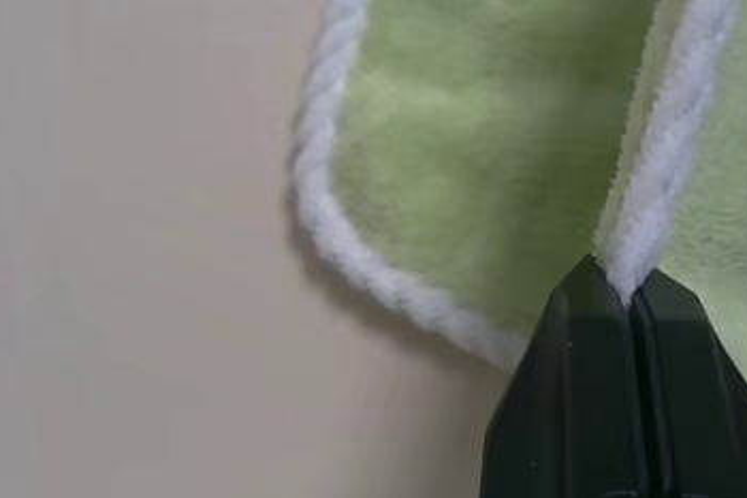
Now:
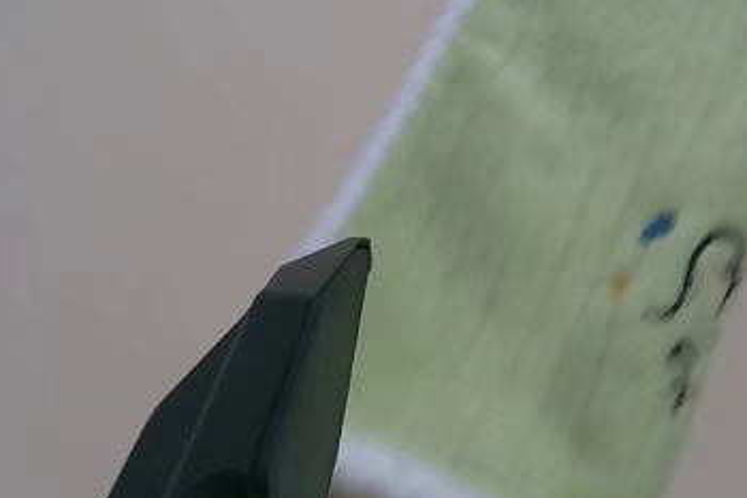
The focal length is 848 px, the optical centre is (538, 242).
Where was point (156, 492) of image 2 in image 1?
on the gripper
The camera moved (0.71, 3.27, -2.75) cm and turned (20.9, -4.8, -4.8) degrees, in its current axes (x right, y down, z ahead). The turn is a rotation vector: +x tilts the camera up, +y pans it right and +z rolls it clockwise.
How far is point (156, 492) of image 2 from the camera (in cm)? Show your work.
Same point in image 1: it moves with the camera, so can't triangulate
Depth ≈ 7.4 cm
